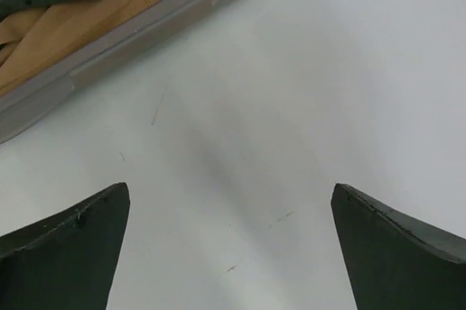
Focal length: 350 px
Operator: What distance along the pointing axis separates the jaws from the tan garment at <32, 40>? [mm] Tell me briefly.
Robot: Approx. 131 millimetres.
Operator: How far laterally do the gripper fingers have to travel to be aligned with the tan garment at <32, 40>? [mm] Tell me briefly.
Robot: My estimate is 138 millimetres left.
